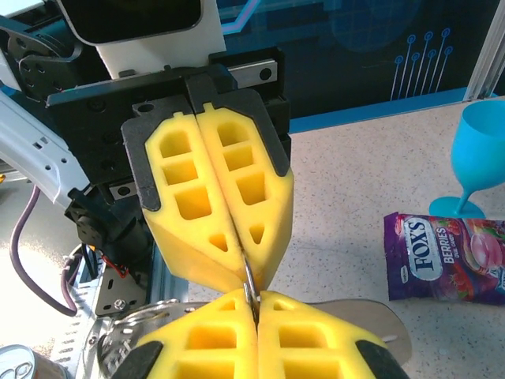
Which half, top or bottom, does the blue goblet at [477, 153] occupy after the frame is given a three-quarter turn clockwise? top
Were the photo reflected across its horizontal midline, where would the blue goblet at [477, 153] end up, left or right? right
